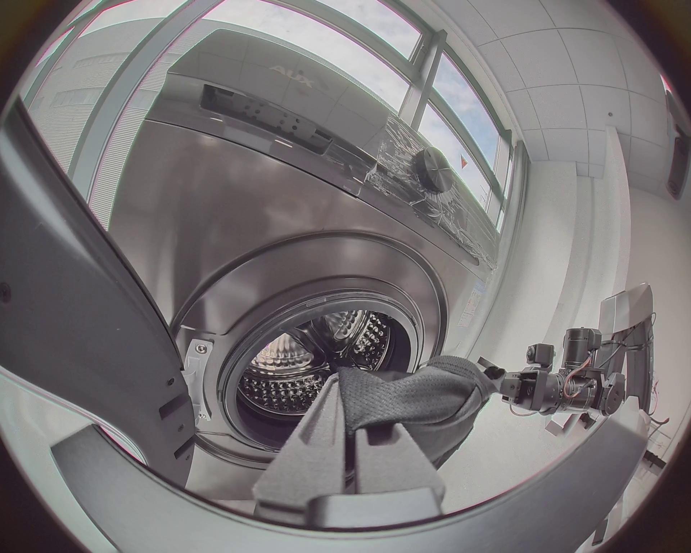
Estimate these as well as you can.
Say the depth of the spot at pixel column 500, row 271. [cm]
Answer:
170.5 centimeters
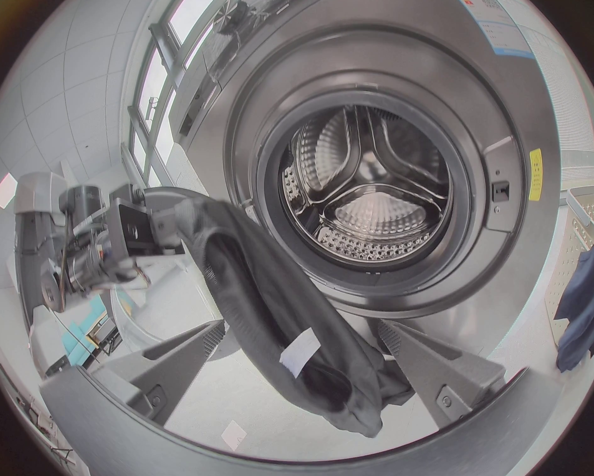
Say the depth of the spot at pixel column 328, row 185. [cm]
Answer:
53.6 centimeters
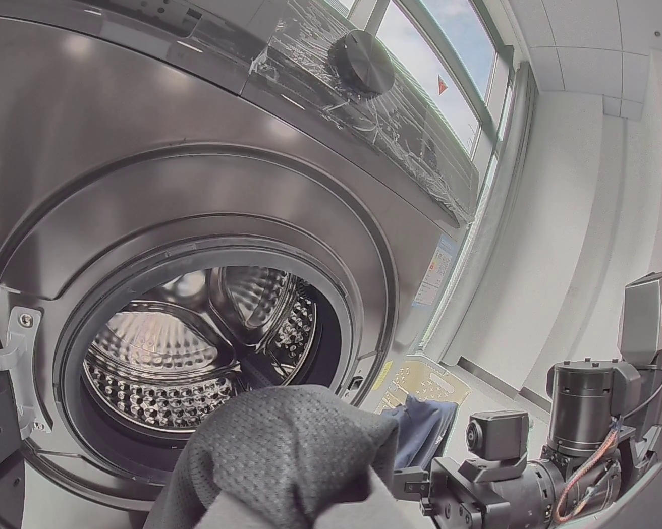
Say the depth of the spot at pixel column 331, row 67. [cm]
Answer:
18.4 centimeters
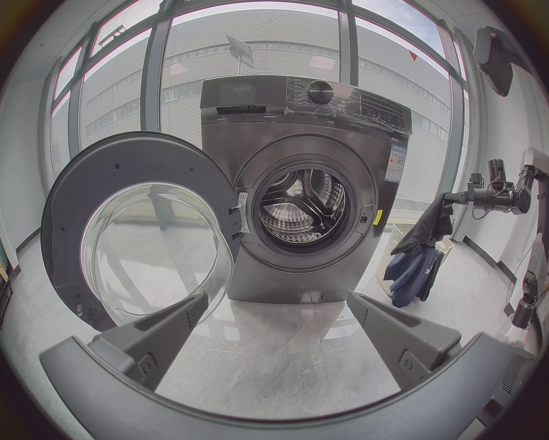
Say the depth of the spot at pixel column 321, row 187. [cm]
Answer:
70.5 centimeters
